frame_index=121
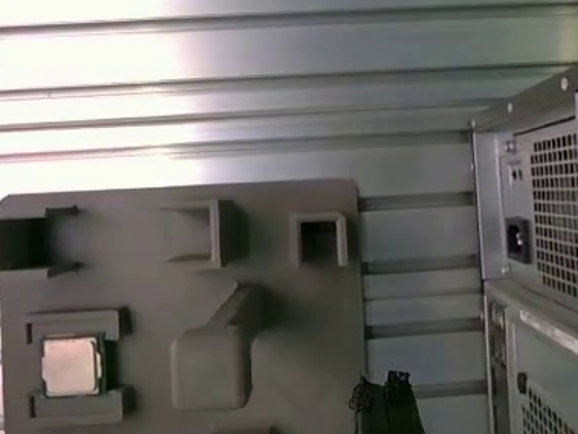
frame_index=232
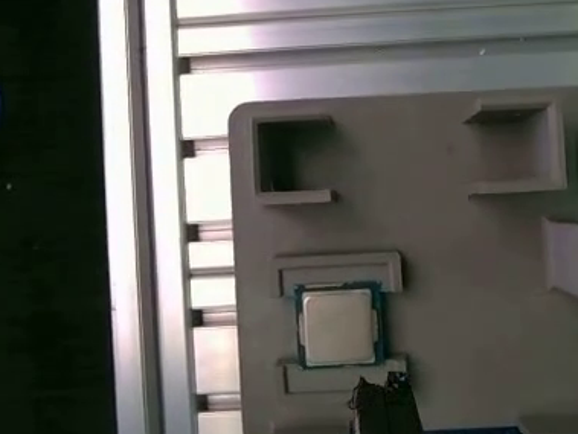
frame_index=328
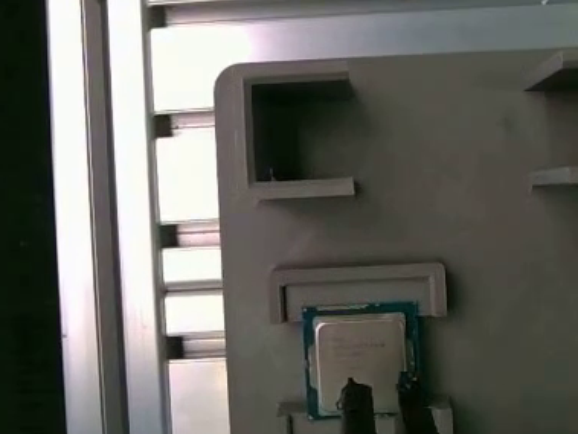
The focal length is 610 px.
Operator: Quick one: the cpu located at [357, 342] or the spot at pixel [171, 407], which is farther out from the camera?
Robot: The spot at pixel [171, 407].
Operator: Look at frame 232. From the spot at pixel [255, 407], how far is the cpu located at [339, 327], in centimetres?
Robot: 5.7 cm.
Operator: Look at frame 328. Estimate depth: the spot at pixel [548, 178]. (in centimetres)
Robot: 18.0 cm.
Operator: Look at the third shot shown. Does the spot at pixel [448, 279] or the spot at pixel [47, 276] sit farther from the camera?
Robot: The spot at pixel [47, 276].
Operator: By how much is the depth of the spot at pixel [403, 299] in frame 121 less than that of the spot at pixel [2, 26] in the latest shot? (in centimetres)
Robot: 74.9 cm.
